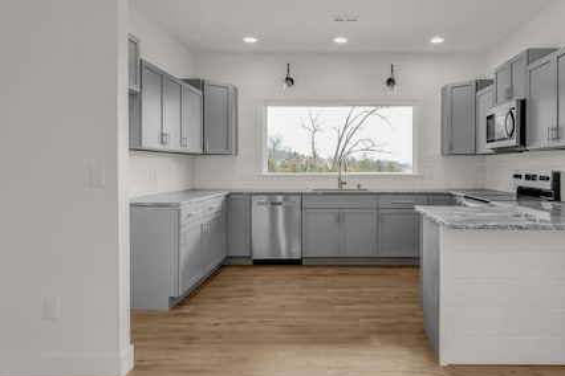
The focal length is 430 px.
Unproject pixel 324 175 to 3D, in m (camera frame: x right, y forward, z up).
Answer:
(0.58, 5.89, 0.18)

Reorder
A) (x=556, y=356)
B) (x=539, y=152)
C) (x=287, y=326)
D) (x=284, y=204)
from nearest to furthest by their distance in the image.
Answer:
1. (x=556, y=356)
2. (x=287, y=326)
3. (x=539, y=152)
4. (x=284, y=204)

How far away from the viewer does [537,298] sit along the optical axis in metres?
2.47

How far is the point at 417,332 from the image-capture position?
308 centimetres

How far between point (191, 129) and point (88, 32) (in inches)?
95.9

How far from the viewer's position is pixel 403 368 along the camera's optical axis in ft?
8.37

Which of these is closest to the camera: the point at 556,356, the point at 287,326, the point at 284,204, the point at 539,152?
the point at 556,356

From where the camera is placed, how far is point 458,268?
8.27 feet

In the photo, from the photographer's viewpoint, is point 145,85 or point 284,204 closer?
point 145,85

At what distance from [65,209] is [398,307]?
259cm

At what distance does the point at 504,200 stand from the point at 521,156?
3.07ft

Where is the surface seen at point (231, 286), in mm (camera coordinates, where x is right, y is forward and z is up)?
(-491, 4510, -983)

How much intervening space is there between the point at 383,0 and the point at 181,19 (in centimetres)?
211

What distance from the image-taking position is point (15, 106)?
2620 mm

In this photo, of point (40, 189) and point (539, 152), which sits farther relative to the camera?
point (539, 152)

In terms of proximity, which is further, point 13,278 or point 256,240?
point 256,240

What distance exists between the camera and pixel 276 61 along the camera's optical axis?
582 centimetres

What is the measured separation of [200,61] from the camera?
592 cm

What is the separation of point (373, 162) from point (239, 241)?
207cm

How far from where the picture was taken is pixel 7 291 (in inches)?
106

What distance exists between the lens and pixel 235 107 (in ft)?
18.8

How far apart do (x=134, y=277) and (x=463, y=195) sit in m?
3.38

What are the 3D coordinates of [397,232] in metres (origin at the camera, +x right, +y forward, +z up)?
(1.41, 5.19, -0.54)
